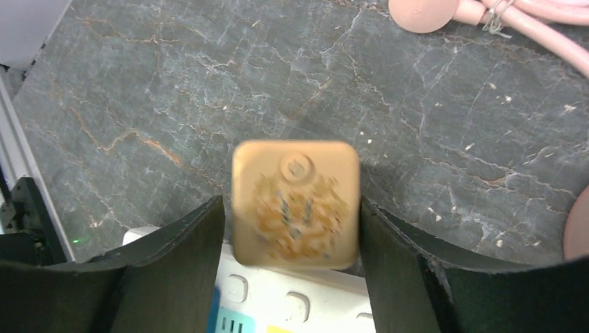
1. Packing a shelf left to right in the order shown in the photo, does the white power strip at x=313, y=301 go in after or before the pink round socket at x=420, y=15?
before
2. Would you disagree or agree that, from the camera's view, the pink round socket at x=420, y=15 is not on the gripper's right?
disagree
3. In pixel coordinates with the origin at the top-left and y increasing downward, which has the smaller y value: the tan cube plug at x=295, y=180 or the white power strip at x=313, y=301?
the tan cube plug
